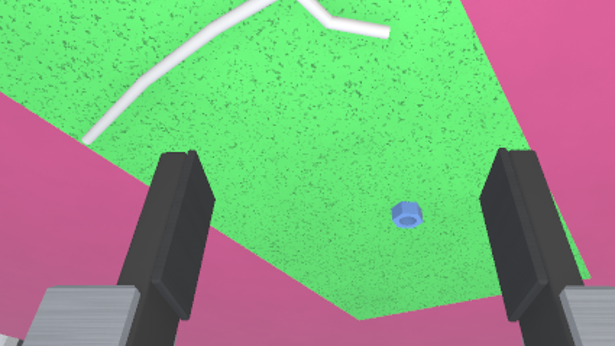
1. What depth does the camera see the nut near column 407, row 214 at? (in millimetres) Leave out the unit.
315
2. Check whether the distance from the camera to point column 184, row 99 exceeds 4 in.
yes
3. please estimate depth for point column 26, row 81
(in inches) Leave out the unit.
9.9
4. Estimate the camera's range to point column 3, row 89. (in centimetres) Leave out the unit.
25.7
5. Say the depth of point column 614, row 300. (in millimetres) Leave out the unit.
79
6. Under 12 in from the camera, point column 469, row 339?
no
